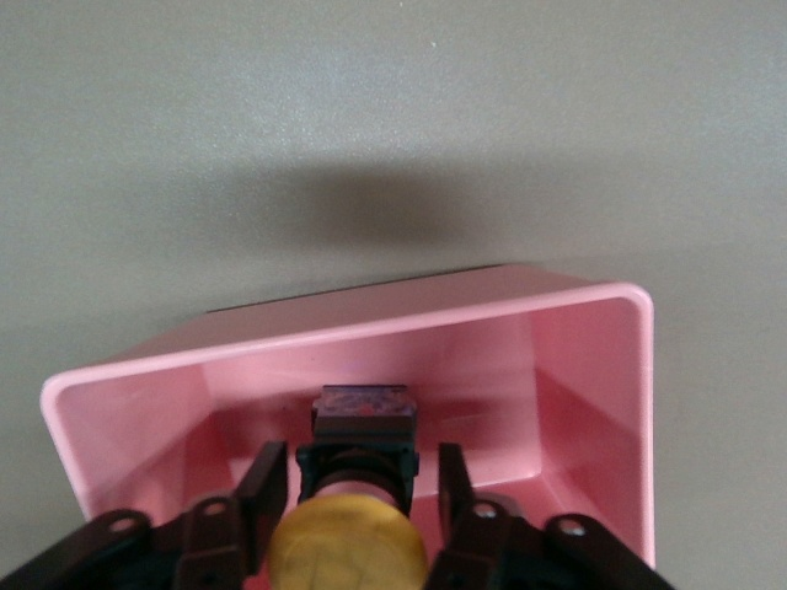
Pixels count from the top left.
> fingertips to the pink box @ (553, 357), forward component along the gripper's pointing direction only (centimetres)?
approx. 1.4 centimetres
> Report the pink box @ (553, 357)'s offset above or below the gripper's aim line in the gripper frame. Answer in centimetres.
up 3.6 centimetres
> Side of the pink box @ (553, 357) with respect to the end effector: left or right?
right
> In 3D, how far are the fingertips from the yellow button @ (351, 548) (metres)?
approx. 0.059 metres
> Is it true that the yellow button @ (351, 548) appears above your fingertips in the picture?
no
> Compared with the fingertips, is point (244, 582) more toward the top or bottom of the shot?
bottom
